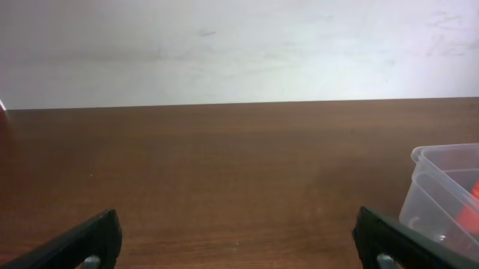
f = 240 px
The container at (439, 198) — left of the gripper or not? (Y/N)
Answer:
N
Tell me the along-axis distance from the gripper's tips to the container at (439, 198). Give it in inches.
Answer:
4.5in
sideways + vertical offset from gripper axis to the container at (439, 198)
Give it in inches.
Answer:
right 7.7in, down 3.5in
